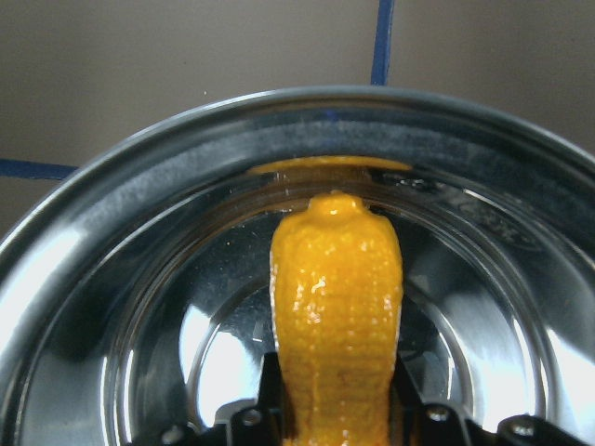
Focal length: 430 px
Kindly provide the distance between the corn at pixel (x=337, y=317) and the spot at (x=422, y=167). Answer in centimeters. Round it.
approx. 5 cm
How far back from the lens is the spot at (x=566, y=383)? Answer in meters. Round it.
approx. 0.18 m
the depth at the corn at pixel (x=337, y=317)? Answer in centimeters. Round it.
approx. 13 cm
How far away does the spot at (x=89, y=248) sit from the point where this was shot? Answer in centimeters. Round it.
approx. 13 cm
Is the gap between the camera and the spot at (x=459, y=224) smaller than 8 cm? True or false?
false
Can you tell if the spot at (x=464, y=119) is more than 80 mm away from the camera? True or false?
true
